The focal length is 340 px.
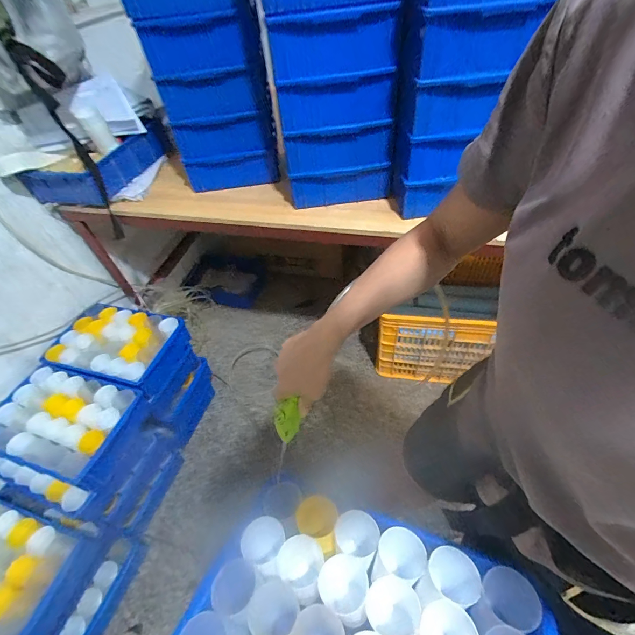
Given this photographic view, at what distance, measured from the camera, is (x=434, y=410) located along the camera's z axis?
25.43 inches

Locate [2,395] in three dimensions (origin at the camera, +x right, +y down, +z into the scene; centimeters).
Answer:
(-102.9, 25.7, 112.5)

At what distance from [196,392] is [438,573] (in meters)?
1.061

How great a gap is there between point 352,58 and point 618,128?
2.305 ft

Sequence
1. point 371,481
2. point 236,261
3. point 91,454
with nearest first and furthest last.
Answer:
1. point 91,454
2. point 371,481
3. point 236,261

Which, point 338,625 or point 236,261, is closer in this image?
point 338,625

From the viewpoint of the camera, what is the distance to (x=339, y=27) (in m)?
0.690

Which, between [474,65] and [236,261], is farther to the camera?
[236,261]

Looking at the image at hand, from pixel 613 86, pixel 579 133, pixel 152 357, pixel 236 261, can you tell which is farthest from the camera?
pixel 236 261

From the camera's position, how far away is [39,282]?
3.833ft

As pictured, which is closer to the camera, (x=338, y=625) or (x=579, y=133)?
(x=579, y=133)

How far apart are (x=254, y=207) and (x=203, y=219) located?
0.489ft

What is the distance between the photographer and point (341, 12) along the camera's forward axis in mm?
673

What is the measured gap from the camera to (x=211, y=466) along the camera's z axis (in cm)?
127.5

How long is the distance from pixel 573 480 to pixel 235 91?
1.043 m

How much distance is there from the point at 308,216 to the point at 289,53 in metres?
0.350

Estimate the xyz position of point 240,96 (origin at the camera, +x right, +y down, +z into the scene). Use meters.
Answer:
(-0.209, -0.597, 0.927)

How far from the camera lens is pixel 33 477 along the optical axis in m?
1.003

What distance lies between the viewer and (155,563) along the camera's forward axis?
1.113 m

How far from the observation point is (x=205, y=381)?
4.546 ft

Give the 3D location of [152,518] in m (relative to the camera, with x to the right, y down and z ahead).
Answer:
(-0.568, 0.692, 1.177)

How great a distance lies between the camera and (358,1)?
2.232 ft

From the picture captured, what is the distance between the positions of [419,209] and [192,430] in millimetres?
1155
